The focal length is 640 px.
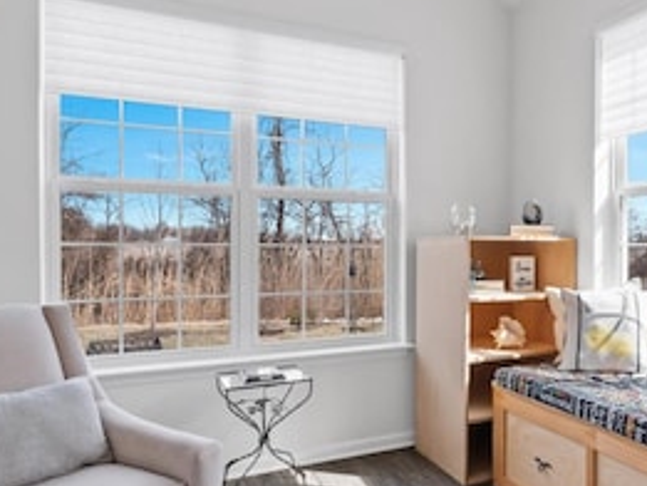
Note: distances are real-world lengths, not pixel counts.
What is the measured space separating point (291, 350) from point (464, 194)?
1298 mm

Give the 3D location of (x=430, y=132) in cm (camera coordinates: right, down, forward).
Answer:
(62, -62, 355)

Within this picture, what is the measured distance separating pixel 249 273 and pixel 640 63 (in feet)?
7.06

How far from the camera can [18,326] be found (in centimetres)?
243

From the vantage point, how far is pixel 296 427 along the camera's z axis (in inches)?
130

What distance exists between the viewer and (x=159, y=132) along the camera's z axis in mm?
3223

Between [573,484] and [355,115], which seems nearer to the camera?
[573,484]

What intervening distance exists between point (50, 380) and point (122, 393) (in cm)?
73

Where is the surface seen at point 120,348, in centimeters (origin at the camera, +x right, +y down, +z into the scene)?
(-89, 49, 317)

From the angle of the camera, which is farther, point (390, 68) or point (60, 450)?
point (390, 68)

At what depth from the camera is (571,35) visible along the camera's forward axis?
3230 millimetres

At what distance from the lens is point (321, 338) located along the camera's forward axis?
3.47 m

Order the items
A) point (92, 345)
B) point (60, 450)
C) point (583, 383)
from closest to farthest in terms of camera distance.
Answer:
point (60, 450) < point (583, 383) < point (92, 345)

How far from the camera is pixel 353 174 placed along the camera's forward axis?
3503 millimetres

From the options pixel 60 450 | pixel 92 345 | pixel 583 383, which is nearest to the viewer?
pixel 60 450

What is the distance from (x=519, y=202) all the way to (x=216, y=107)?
1744 mm

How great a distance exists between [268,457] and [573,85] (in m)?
2.46

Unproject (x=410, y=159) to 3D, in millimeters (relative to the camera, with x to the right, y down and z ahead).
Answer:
(506, -456, 3510)

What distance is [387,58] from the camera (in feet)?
11.5

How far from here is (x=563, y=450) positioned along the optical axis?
2.40 metres

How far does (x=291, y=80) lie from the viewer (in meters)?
3.34

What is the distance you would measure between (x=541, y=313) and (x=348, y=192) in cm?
126
